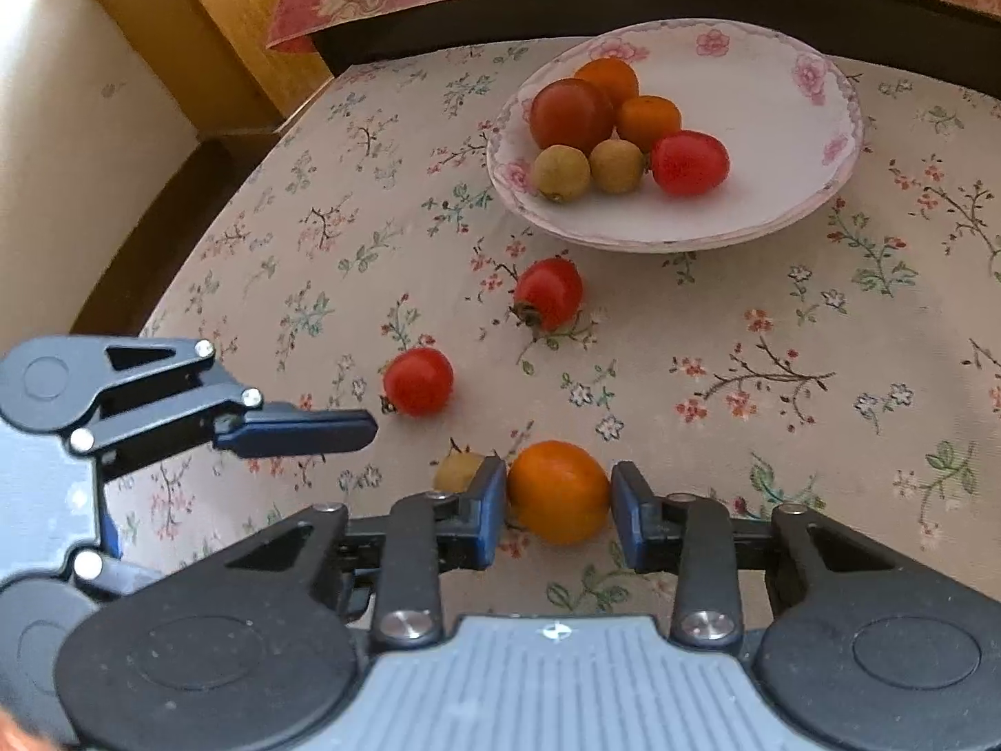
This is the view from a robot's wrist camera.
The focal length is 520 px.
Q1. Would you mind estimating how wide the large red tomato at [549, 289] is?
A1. around 0.026 m

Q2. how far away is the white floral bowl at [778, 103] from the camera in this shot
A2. around 0.227 m

